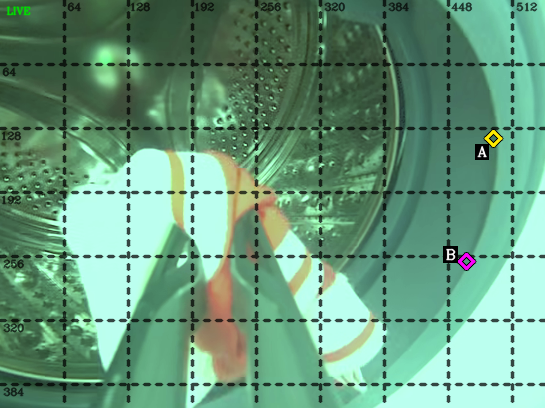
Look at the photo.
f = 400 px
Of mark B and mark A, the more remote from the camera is mark B.
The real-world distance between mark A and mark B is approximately 8 cm.
